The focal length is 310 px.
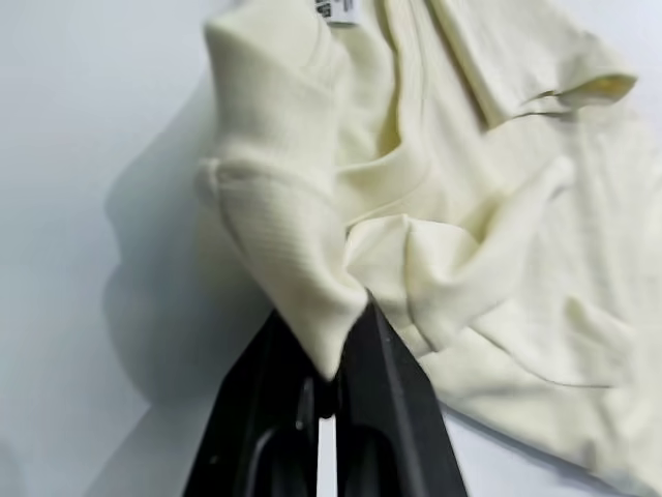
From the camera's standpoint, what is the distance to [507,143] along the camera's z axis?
16.8 centimetres

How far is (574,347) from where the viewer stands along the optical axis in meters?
0.165

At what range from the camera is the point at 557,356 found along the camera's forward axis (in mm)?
157

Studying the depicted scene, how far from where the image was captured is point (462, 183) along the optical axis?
5.34 inches

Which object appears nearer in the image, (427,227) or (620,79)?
(427,227)

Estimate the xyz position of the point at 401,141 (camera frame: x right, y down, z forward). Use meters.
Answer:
(0.026, -0.045, 0.113)

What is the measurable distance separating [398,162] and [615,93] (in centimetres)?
20.7

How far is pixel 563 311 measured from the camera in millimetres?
166

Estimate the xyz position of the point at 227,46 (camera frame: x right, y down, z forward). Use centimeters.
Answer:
(-2.1, -4.5, 6.4)

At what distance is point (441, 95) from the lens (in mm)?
143

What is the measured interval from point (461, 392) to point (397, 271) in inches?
2.46

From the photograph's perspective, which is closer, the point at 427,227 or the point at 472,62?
the point at 427,227

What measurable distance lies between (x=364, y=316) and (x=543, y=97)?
0.202 meters

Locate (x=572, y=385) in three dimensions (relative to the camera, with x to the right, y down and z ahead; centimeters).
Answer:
(12.3, 6.1, 16.0)

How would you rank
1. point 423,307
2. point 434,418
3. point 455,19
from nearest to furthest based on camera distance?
point 434,418, point 423,307, point 455,19

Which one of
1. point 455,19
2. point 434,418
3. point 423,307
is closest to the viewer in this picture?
point 434,418

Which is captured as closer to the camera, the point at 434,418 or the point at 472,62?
the point at 434,418

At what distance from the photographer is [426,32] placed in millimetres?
145

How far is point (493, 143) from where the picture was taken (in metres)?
0.161

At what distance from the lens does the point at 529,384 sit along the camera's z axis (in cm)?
14.6

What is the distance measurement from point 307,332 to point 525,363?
0.420ft

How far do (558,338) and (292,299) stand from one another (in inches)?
6.36
